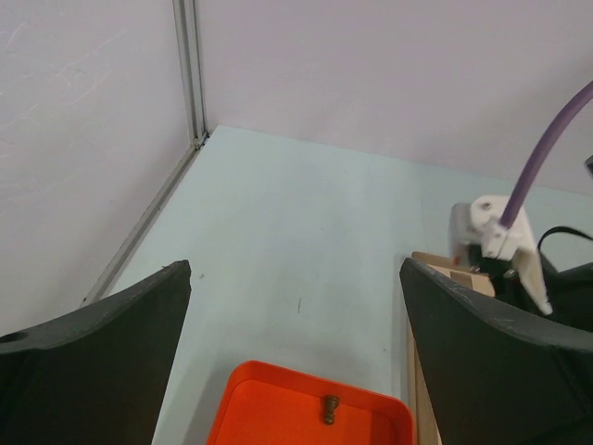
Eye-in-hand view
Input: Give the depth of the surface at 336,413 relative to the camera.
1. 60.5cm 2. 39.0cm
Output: 2.
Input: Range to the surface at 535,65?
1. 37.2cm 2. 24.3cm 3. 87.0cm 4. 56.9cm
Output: 4.
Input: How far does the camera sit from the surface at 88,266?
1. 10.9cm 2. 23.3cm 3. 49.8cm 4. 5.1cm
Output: 3.
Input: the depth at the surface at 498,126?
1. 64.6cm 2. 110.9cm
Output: 1.
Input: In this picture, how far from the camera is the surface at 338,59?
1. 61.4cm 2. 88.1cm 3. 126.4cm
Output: 1.
